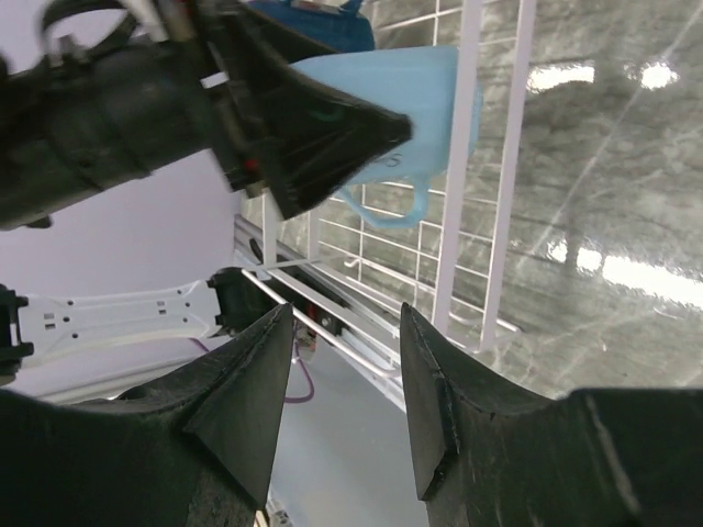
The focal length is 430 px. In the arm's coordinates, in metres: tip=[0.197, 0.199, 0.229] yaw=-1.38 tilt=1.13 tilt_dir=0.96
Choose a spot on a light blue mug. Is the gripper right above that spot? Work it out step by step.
Light blue mug: pixel (412, 88)
Spot straight below the gripper: (644, 257)
Gap right in the picture: about -0.070 m
Gap up in the picture: about 0.098 m
Picture right, in the arm's axes = (cos(yaw), sin(yaw)) = (cos(-1.38), sin(-1.38)) = (0.190, -0.982)
Picture up, in the arm's axes = (-sin(yaw), cos(yaw)) = (0.982, 0.190)
Move = gap right * picture right + gap up * picture up = -0.070 * (0.190, -0.982) + 0.098 * (0.982, 0.190) = (0.083, 0.087) m
Target = tip + move = (0.197, 0.199) + (0.083, 0.087) = (0.280, 0.286) m
Length of the move = sqrt(0.083^2 + 0.087^2) = 0.120 m
Lined up (within 0.02 m)? 0.120 >= 0.02, so no
